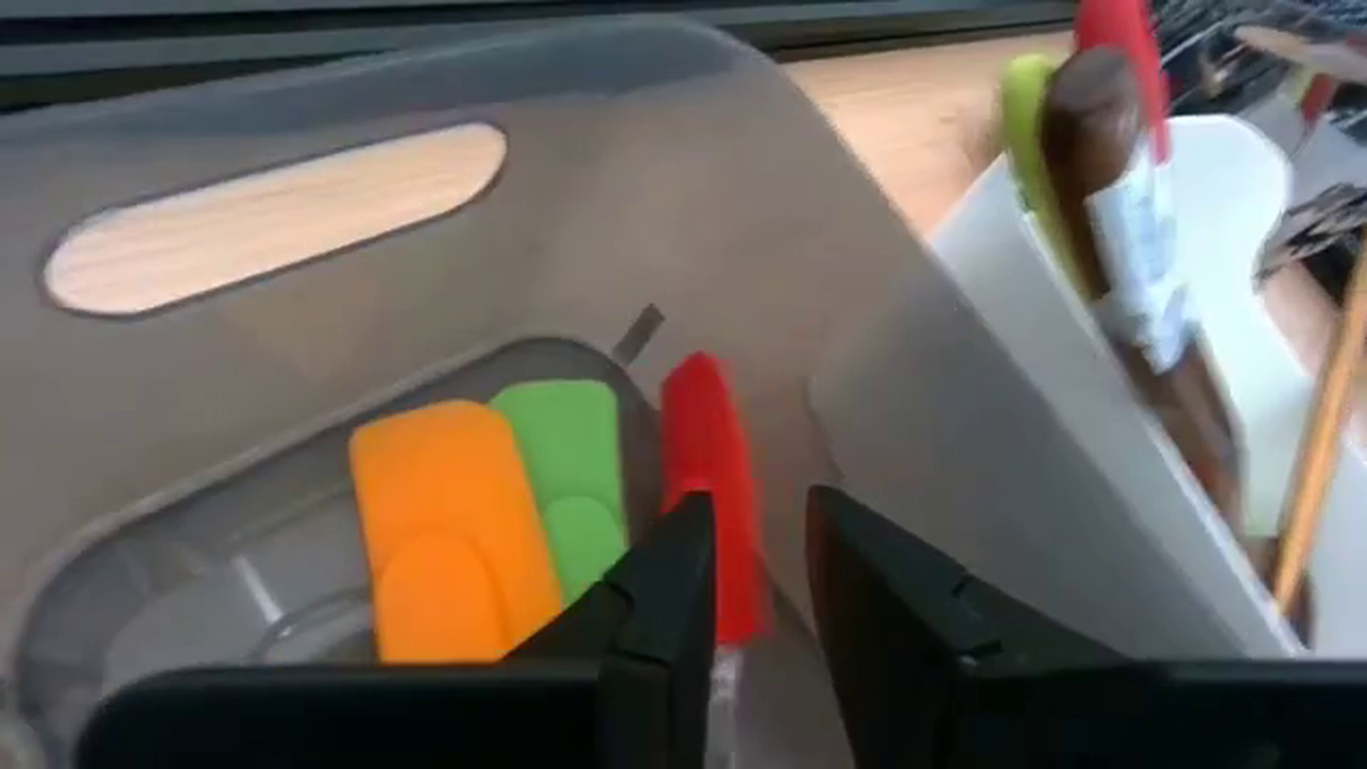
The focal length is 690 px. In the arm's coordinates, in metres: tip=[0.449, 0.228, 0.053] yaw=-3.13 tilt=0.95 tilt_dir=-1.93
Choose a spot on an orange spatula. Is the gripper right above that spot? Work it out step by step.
Orange spatula: at (438, 524)
Going straight down, the gripper lands at: (630, 584)
Gap right in the image ≈ -0.043 m
Gap up in the image ≈ 0.001 m
Image right, in the arm's axes = (cos(yaw), sin(yaw)) = (cos(-3.13), sin(-3.13)) = (-1.000, -0.012)
Image up, in the arm's axes = (-sin(yaw), cos(yaw)) = (0.012, -1.000)
Move = gap right × image right + gap up × image up = -0.043 × (-1.000, -0.012) + 0.001 × (0.012, -1.000) = (0.043, 0.000) m
Target = tip + move = (0.449, 0.228) + (0.043, 0.000) = (0.492, 0.228) m
Distance to move = √(0.043² + 0.000²) = 0.043 m
Lined up (within 0.02 m)? 0.043 ≥ 0.02, so no
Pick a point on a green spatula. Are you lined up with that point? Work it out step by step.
Green spatula: at (569, 481)
Going straight down, the gripper lands at: (630, 584)
Gap right in the image ≈ -0.022 m
Gap up in the image ≈ 0.013 m
Image right, in the arm's axes = (cos(yaw), sin(yaw)) = (cos(-3.13), sin(-3.13)) = (-1.000, -0.012)
Image up, in the arm's axes = (-sin(yaw), cos(yaw)) = (0.012, -1.000)
Move = gap right × image right + gap up × image up = -0.022 × (-1.000, -0.012) + 0.013 × (0.012, -1.000) = (0.022, -0.013) m
Target = tip + move = (0.449, 0.228) + (0.022, -0.013) = (0.471, 0.215) m
Distance to move = √(0.022² + (-0.013)²) = 0.026 m
Lined up (within 0.02 m)? 0.026 ≥ 0.02, so no
